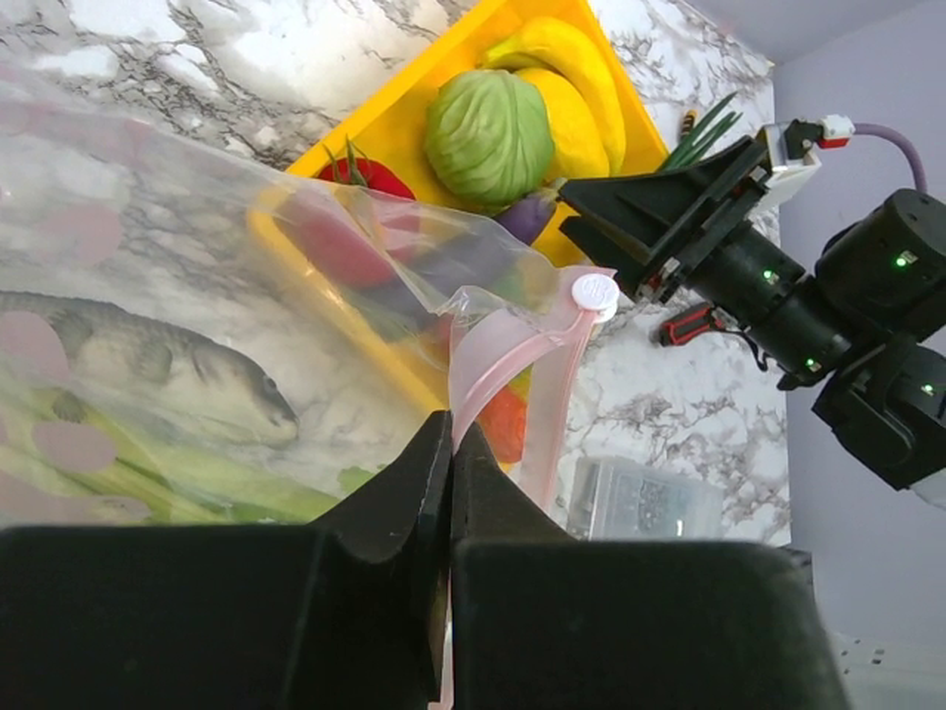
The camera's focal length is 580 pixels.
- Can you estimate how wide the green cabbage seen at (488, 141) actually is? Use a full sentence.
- A gripper closing on the green cabbage seen at (488, 141) needs an opening of about 3.8 in.
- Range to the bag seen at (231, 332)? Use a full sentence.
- The bag seen at (231, 332) is at a depth of 14.4 in.
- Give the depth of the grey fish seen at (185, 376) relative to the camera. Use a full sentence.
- Seen from the camera, the grey fish seen at (185, 376) lies at a depth of 13.6 in.
